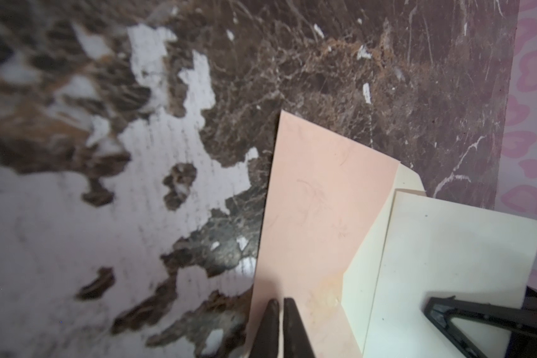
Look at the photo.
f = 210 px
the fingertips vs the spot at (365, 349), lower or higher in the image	higher
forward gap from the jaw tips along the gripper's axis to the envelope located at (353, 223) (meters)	0.044
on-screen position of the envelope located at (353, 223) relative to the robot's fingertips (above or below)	above
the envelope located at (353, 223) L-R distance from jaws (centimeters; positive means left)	-4.6
